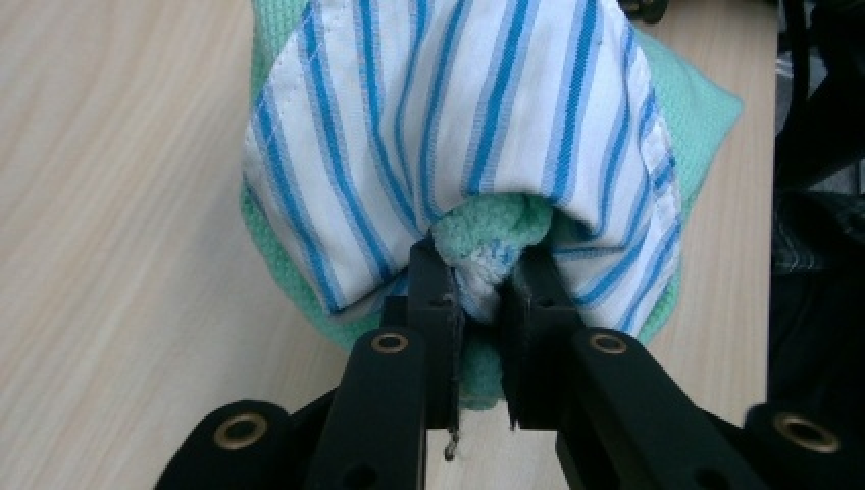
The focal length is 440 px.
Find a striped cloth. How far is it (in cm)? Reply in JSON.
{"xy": [449, 113], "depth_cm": 7.8}
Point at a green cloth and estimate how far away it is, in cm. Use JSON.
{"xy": [480, 239], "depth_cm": 8.7}
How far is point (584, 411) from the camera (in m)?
0.07
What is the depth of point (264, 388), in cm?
18.2
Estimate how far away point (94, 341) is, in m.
0.18
